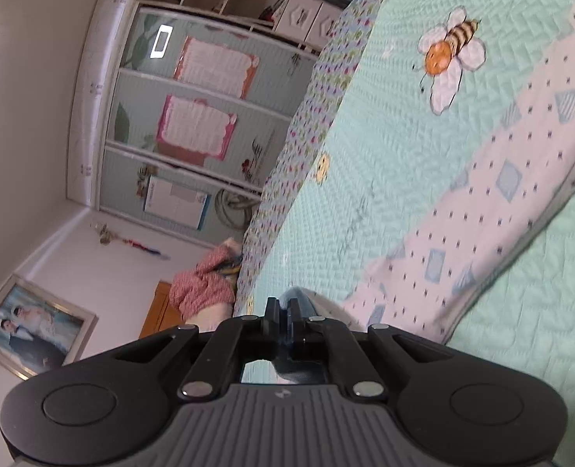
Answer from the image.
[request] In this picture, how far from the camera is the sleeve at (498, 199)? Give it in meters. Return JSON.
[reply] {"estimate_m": 0.16}
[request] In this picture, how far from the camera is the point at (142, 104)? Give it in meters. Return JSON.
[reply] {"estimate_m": 2.07}
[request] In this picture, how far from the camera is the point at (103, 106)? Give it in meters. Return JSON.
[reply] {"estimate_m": 2.00}
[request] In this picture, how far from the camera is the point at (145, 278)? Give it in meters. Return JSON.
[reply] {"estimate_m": 2.22}
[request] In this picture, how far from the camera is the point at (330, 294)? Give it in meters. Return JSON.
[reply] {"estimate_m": 0.41}
